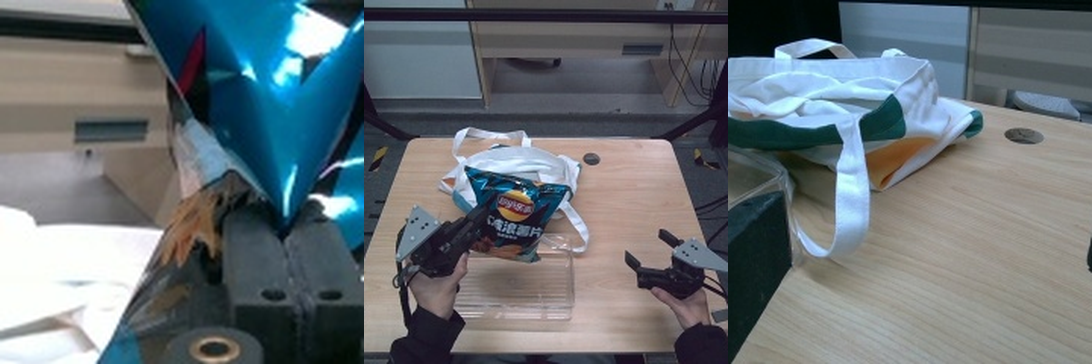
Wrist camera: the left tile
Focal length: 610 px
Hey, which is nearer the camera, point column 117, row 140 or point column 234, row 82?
point column 234, row 82
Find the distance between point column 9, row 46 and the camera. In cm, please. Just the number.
142
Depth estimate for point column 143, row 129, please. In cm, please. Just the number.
171
